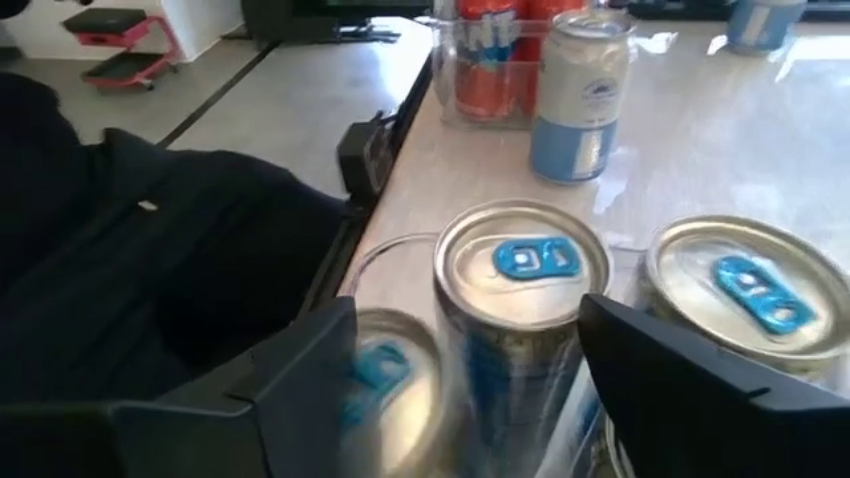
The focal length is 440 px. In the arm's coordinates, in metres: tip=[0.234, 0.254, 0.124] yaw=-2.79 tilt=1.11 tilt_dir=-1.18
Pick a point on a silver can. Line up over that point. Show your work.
Silver can: pixel (739, 280)
Spot straight below the gripper: (476, 470)
Error right in the picture ≈ 0.067 m
Error up in the picture ≈ 0.006 m
Picture right, in the arm's axes = (cos(yaw), sin(yaw)) = (cos(-2.79), sin(-2.79)) = (-0.939, -0.344)
Picture up, in the arm's axes = (-sin(yaw), cos(yaw)) = (0.344, -0.939)
Move = error right · picture right + error up · picture up = 0.067 · (-0.939, -0.344) + 0.006 · (0.344, -0.939) = (-0.061, -0.029) m
New position = tip + move = (0.234, 0.254) + (-0.061, -0.029) = (0.173, 0.225) m
Length of the move = √((-0.061)² + (-0.029)²) = 0.068 m
Already lined up (within 0.02 m)? 0.068 ≥ 0.02, so no
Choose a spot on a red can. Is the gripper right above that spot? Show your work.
Red can: pixel (485, 80)
Spot straight below the gripper: (476, 470)
Error right in the picture ≈ 0.027 m
Error up in the picture ≈ 0.309 m
Picture right, in the arm's axes = (cos(yaw), sin(yaw)) = (cos(-2.79), sin(-2.79)) = (-0.939, -0.344)
Picture up, in the arm's axes = (-sin(yaw), cos(yaw)) = (0.344, -0.939)
Move = error right · picture right + error up · picture up = 0.027 · (-0.939, -0.344) + 0.309 · (0.344, -0.939) = (0.081, -0.299) m
New position = tip + move = (0.234, 0.254) + (0.081, -0.299) = (0.315, -0.045) m
Length of the move = √(0.081² + (-0.299)²) = 0.310 m
Lined up (within 0.02 m)? 0.310 ≥ 0.02, so no
